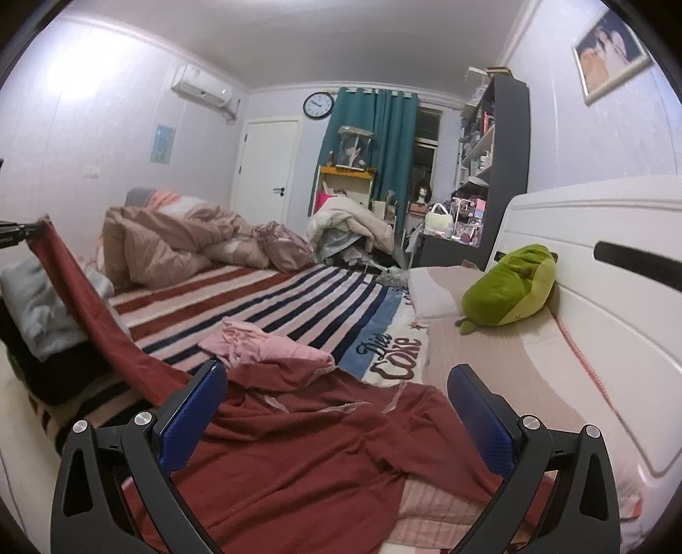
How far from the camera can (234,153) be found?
10.383 ft

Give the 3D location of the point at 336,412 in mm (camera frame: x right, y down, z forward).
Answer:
(2, 198, 391)

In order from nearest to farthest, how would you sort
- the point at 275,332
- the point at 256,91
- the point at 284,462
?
the point at 284,462 < the point at 275,332 < the point at 256,91

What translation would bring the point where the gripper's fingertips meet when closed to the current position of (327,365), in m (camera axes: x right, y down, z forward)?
(-0.017, 0.099, 0.329)

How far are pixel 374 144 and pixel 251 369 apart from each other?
2.952 m

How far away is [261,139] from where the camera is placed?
309.9 cm

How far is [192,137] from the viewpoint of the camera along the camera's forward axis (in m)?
2.366

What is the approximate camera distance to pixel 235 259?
3.760 feet

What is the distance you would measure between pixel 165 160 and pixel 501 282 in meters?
3.064

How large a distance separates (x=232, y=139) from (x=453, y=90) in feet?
9.763

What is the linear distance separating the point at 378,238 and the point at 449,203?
1.211 metres

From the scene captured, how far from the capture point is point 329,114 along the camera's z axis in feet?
9.201

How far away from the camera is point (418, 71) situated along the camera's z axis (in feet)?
6.669

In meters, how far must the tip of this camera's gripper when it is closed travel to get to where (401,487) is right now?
0.243

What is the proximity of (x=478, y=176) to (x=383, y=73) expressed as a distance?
190.5 cm

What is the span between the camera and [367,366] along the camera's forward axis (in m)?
0.579

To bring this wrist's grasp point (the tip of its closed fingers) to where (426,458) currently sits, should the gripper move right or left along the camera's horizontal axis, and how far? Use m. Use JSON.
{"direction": "right", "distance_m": 0.109}

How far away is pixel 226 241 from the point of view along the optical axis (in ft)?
3.774

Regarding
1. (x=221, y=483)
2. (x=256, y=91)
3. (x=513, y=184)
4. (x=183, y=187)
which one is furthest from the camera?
(x=256, y=91)

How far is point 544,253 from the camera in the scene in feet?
1.878

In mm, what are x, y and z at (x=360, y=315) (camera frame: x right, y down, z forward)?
(83, 86, 864)

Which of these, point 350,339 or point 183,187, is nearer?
point 350,339

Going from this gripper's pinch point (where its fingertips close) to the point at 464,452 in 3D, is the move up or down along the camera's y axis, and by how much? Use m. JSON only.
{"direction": "down", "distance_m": 0.156}

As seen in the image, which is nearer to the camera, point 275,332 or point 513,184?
point 275,332

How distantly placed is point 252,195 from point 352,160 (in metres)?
1.490

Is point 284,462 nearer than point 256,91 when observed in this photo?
Yes

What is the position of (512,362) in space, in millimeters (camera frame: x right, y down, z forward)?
(387, 159, 464)
